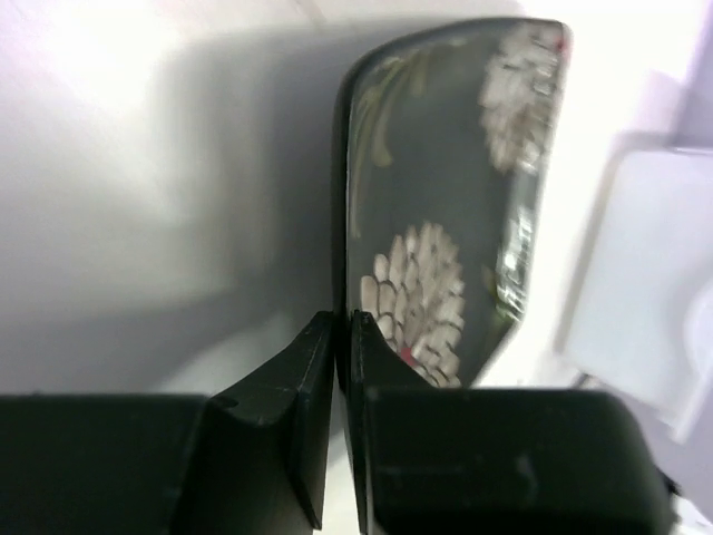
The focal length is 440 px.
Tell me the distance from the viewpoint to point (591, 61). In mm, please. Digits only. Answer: 307
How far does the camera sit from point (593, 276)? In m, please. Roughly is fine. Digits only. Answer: 0.49
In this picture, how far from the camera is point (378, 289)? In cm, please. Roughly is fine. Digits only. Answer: 16
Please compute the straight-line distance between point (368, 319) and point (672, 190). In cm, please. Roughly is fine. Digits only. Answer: 43
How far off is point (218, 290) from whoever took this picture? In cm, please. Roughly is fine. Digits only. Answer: 13
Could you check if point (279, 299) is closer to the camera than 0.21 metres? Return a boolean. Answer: true
